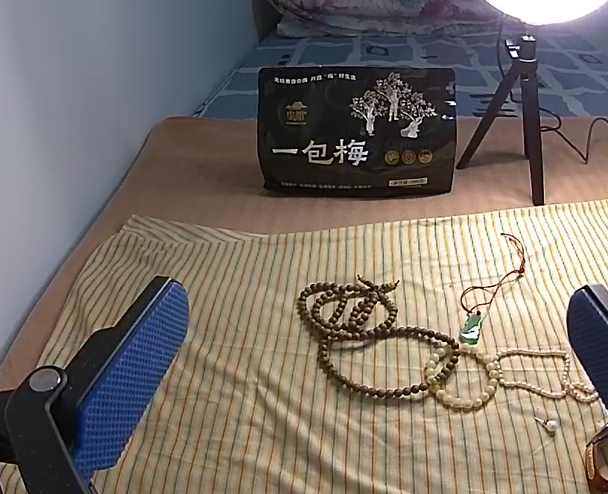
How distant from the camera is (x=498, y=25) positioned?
3.731 ft

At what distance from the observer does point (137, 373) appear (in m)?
0.093

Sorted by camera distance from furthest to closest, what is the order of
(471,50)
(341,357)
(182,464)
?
(471,50) → (341,357) → (182,464)

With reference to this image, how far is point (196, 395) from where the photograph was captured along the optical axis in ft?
1.168

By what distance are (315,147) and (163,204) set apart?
0.207m

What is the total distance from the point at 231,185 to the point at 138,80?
24.3cm

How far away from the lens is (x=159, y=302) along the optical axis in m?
0.103

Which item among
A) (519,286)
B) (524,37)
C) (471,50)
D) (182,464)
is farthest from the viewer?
(471,50)

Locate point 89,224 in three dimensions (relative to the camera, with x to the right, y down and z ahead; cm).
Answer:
(-28.3, -1.7, 56.0)

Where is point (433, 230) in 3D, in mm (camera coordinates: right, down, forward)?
(141, -16, 490)

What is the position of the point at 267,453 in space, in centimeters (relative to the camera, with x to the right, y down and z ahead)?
(-3.1, 15.3, 31.5)

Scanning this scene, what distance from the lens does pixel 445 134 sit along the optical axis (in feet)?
1.670

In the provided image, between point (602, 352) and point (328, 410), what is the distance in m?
0.278

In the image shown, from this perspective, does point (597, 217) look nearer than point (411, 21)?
Yes

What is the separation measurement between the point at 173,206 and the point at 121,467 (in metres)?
0.339

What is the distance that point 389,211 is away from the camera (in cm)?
52.9

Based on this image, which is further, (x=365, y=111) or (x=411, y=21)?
(x=411, y=21)

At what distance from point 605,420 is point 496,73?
847mm

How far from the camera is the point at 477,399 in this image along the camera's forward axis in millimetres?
326

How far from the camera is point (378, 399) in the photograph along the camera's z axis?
0.341 meters

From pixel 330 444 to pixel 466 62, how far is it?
94.1 centimetres

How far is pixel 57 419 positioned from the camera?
7.2cm

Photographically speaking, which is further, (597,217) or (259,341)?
(597,217)
